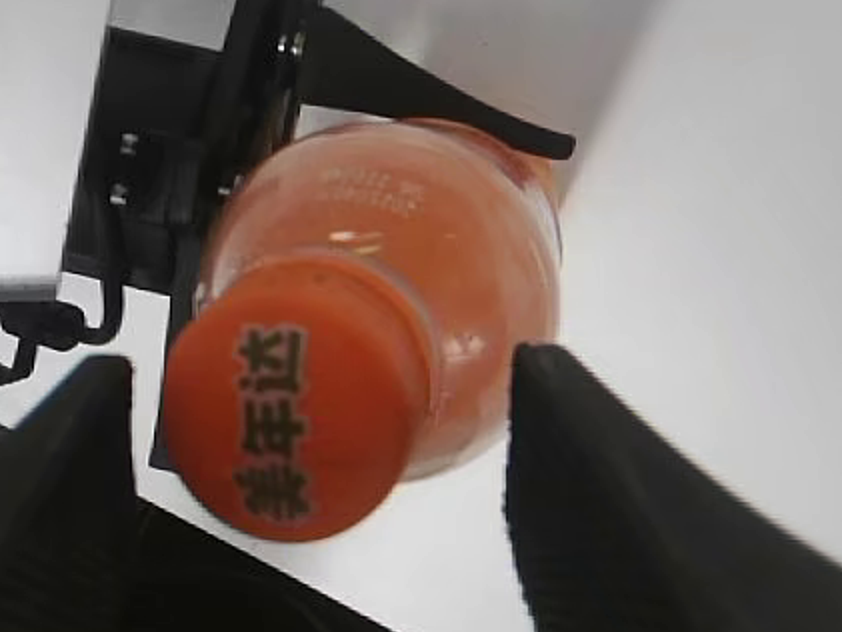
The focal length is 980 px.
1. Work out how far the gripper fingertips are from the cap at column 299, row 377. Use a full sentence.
Distance from the claw tips to the cap at column 299, row 377 is estimated at 2.0 cm.
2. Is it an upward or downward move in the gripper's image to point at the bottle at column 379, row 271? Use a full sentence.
In image space, the end effector points at the bottle at column 379, row 271 after moving up.
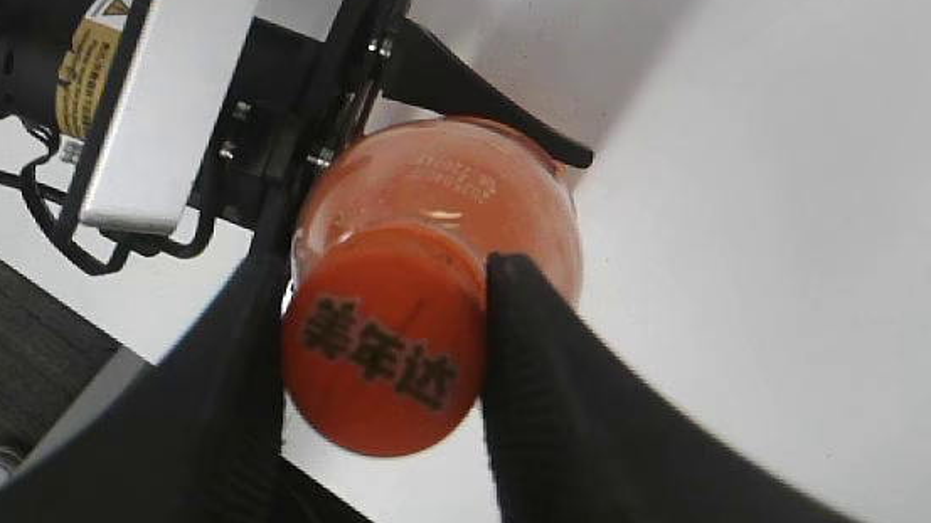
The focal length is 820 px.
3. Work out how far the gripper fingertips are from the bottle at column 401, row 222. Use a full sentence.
Distance from the claw tips to the bottle at column 401, row 222 is estimated at 1.5 cm.
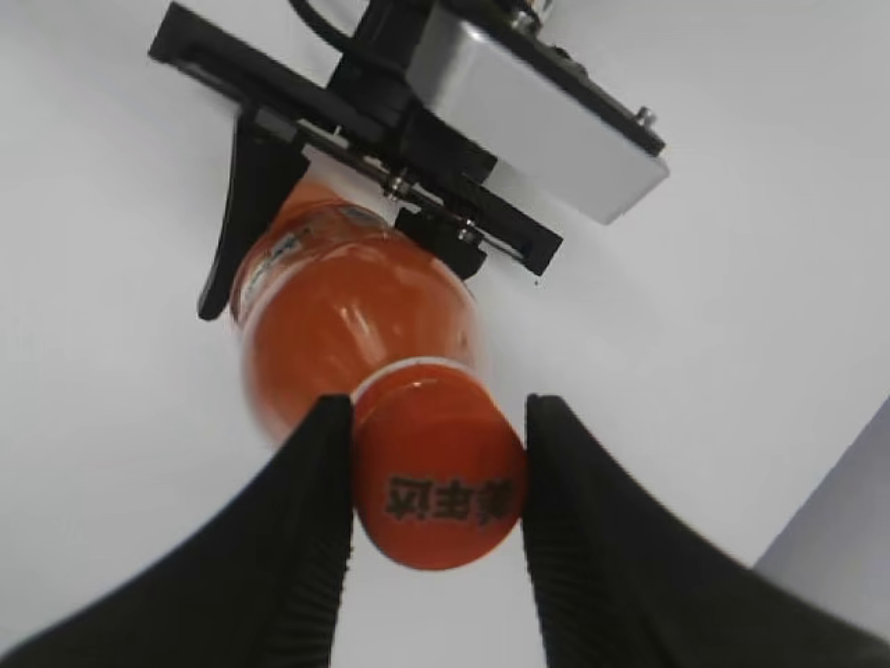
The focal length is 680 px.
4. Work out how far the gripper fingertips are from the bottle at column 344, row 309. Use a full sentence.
Distance from the claw tips to the bottle at column 344, row 309 is estimated at 4.5 cm.
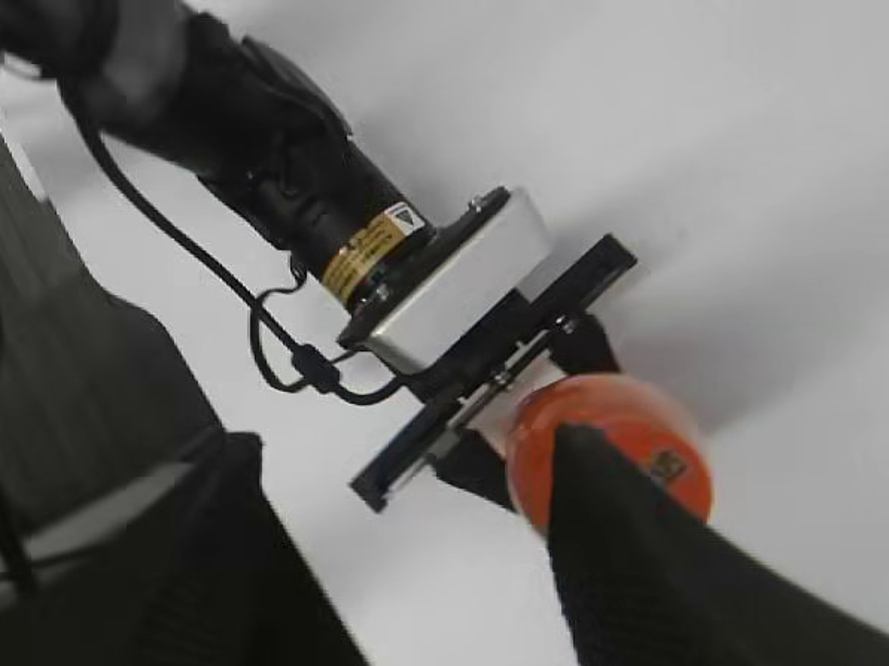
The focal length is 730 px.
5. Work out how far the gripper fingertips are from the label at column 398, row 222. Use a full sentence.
Distance from the claw tips to the label at column 398, row 222 is estimated at 20.6 cm.
